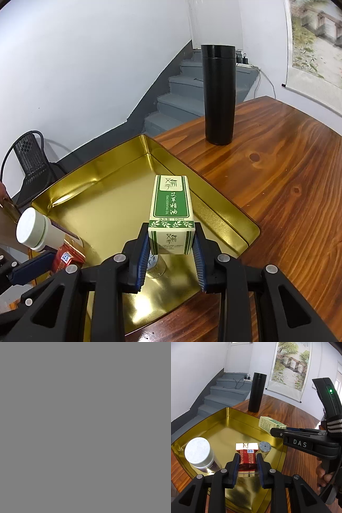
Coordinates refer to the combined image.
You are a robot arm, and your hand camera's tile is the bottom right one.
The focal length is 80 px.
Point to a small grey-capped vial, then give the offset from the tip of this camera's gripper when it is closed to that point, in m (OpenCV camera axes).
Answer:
[264,447], offset (0.034, 0.001, 0.059)

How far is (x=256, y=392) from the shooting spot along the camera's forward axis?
0.371m

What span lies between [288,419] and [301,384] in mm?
1328

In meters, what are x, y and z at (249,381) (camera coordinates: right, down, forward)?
(-0.130, -0.981, 1.498)

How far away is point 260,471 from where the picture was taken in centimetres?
8.1

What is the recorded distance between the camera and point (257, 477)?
17.5 centimetres

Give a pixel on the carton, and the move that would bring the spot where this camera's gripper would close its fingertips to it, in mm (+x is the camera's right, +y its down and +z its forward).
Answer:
(269, 424), offset (45, -53, 66)

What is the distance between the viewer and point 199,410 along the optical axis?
1428 millimetres

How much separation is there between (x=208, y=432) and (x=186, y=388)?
1500 mm

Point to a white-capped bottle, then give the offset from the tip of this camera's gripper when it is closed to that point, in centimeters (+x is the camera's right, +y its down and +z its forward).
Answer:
(199,453), offset (-6.7, -0.8, -3.6)

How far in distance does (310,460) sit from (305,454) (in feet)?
0.123

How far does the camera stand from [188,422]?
1255 millimetres

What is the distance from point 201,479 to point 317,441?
12.3 centimetres

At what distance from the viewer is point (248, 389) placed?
4.987ft

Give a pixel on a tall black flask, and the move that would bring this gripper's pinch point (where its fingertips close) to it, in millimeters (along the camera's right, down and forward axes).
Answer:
(257, 393), offset (23, -213, 249)

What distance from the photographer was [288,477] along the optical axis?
6.9 cm

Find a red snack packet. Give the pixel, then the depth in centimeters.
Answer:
(247, 457), 11.1 centimeters

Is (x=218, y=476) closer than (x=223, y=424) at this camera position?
Yes

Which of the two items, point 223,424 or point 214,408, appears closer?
point 223,424

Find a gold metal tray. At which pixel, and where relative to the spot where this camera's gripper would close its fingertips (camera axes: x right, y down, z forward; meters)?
[228, 423], offset (-0.097, -0.061, 0.187)

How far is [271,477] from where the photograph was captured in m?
0.069

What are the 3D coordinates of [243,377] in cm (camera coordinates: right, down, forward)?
(-25.4, -113.8, 155.2)

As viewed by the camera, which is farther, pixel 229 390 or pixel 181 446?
pixel 229 390
